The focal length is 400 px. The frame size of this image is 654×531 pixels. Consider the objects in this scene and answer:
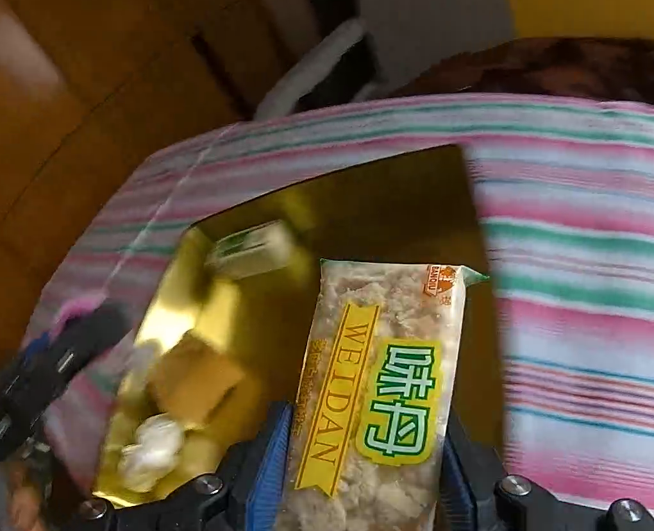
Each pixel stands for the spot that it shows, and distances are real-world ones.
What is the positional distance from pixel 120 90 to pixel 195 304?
82.9 centimetres

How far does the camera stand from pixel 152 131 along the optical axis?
96.7 cm

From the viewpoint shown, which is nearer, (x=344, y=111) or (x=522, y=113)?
(x=522, y=113)

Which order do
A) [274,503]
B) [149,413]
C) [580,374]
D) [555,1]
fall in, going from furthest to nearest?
1. [555,1]
2. [149,413]
3. [580,374]
4. [274,503]

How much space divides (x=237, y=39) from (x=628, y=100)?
116.1 centimetres

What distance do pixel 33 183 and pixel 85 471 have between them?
70.6 cm

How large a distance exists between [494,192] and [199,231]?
0.903 ft

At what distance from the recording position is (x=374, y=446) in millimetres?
99

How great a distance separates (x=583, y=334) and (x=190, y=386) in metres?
0.262

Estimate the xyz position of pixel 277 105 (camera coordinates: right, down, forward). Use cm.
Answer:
(-9.6, -30.2, 69.7)

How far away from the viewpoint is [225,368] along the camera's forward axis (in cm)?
27.6

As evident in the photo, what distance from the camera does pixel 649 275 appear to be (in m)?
0.191

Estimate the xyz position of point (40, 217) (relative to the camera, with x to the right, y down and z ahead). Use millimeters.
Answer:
(-662, -127, 729)

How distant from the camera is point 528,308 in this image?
220 millimetres

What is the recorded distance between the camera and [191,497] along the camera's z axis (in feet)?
0.226

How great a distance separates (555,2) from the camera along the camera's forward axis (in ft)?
1.916

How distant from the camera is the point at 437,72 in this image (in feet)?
2.049

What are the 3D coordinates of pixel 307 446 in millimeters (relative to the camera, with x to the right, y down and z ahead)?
(-6, 52, 106)

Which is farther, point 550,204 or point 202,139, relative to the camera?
point 202,139

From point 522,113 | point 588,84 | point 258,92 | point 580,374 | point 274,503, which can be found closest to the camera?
point 274,503

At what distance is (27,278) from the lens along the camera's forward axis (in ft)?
2.307

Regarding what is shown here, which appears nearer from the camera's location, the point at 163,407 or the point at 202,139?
the point at 163,407

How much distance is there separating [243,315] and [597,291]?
274mm
